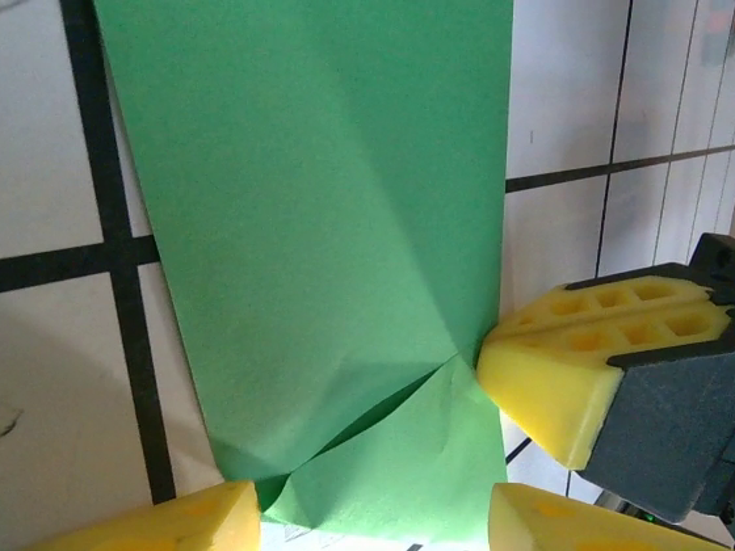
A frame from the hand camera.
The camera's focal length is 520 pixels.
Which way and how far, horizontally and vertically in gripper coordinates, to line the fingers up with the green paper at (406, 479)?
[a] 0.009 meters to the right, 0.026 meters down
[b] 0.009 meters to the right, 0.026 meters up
a
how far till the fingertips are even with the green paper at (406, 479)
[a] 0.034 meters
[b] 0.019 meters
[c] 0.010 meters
a
